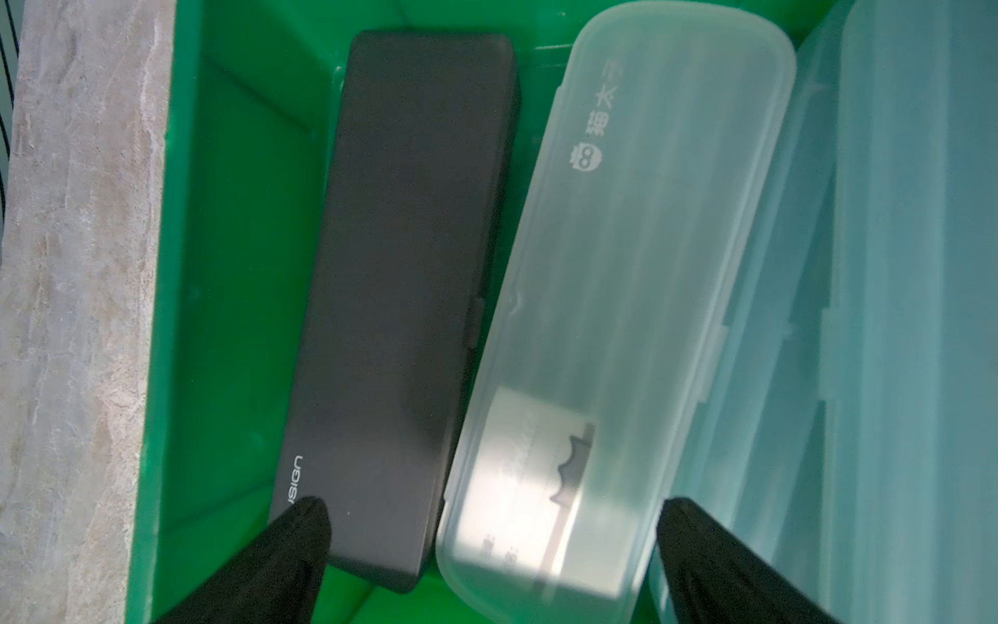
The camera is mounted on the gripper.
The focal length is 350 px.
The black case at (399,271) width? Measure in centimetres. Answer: Around 7.0 cm, I'd say.
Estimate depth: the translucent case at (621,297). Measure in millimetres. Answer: The camera is 122 mm from the translucent case at (621,297).
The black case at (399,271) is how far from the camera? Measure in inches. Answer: About 5.3 in from the camera.
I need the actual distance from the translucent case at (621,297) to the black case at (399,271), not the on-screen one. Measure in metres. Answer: Estimated: 0.082 m.
